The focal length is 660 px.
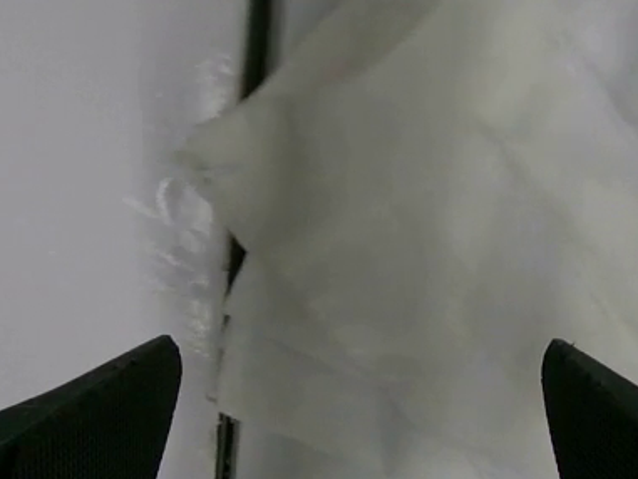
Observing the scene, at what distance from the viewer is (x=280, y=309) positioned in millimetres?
265

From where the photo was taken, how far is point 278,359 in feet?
0.91

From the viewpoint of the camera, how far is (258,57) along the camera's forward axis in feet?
0.73

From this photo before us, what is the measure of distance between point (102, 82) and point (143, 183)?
0.04 meters

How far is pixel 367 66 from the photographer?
0.21 metres

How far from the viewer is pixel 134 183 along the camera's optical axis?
0.817 feet

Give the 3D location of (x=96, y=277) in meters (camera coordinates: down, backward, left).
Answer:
(0.015, -0.273, 0.089)

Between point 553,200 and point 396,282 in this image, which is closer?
point 553,200

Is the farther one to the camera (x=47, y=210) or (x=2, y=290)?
(x=2, y=290)

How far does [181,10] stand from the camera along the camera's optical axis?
0.22 m

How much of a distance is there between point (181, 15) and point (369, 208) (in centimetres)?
8.8

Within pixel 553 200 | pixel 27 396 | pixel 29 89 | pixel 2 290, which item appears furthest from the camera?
pixel 27 396

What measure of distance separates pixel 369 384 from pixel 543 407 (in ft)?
0.24

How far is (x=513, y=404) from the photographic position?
25.9cm

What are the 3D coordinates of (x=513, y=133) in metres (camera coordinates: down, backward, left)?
(-0.035, -0.212, -0.064)

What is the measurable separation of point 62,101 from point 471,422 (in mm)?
199

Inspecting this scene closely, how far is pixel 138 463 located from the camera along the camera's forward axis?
0.417 ft

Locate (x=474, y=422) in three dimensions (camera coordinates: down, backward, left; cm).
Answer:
(7.7, -26.7, -6.5)

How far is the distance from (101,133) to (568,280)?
0.575 ft

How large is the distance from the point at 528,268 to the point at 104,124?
15.9 cm

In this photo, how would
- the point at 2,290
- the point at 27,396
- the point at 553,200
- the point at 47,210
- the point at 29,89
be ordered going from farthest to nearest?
the point at 27,396
the point at 2,290
the point at 47,210
the point at 29,89
the point at 553,200

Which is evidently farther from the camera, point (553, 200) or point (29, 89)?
point (29, 89)

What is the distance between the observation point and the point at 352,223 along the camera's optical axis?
241 millimetres
